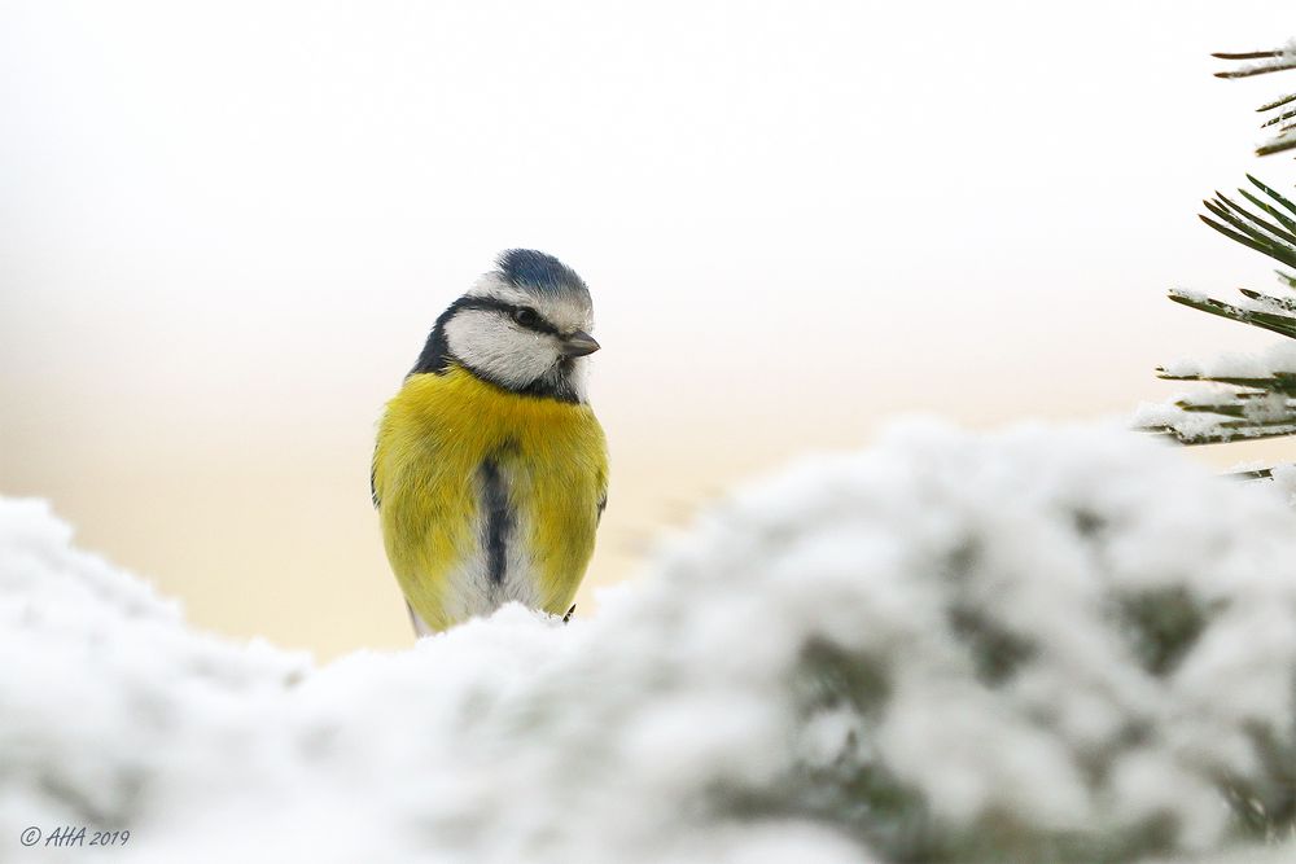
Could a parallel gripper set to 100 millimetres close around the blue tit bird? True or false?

True

